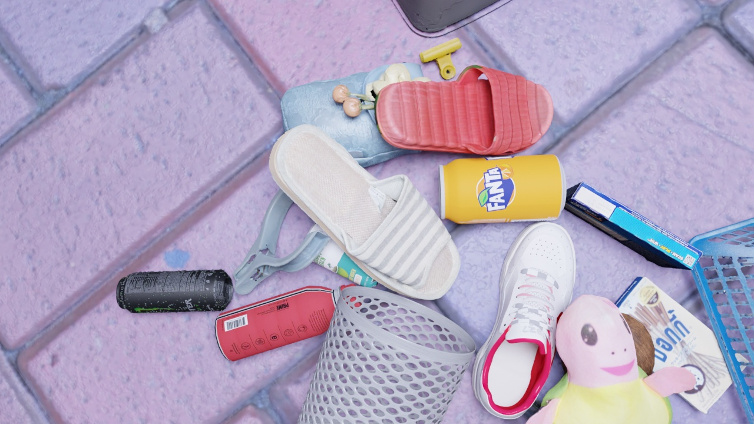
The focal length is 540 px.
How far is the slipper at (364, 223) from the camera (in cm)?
61.7
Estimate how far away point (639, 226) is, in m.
0.619
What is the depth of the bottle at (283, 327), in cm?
66.7
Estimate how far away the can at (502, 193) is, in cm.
65.0
